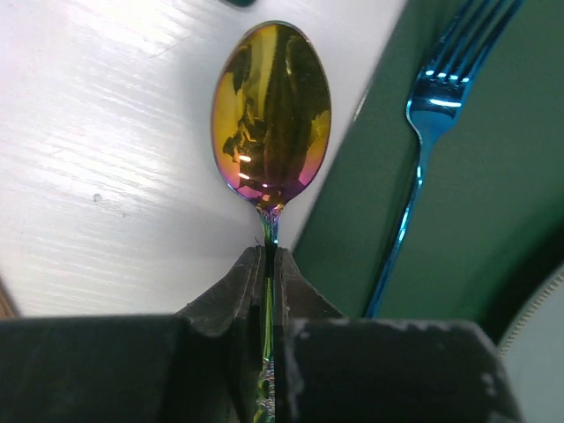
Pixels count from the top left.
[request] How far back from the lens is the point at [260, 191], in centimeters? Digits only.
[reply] 12.5
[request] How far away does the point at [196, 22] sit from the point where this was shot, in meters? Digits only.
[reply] 0.116
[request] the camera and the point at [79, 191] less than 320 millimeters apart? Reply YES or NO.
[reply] YES
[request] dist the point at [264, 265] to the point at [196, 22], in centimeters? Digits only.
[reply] 8.6
